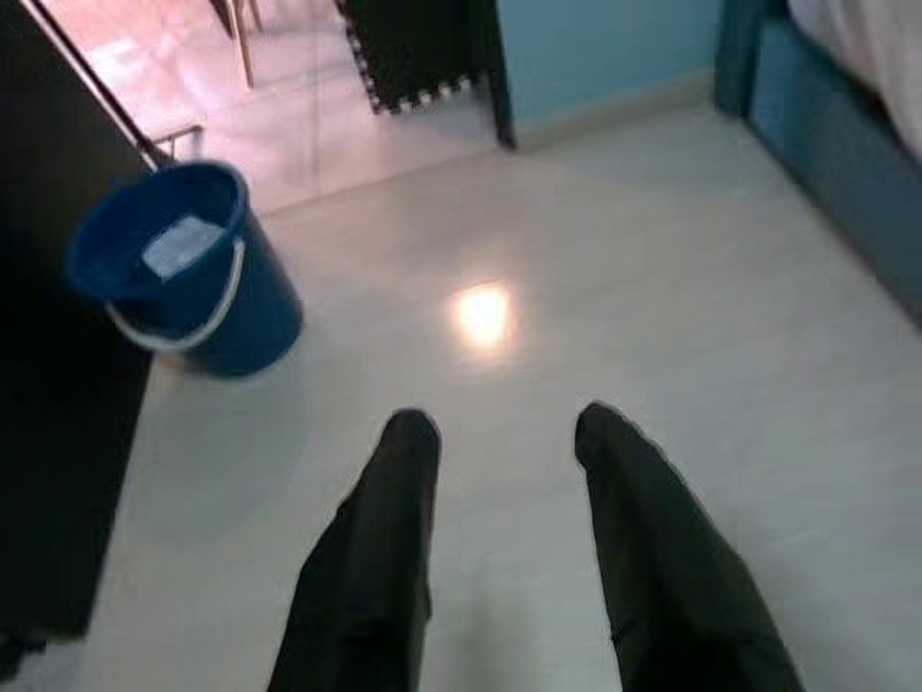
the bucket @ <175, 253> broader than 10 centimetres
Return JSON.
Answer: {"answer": true}
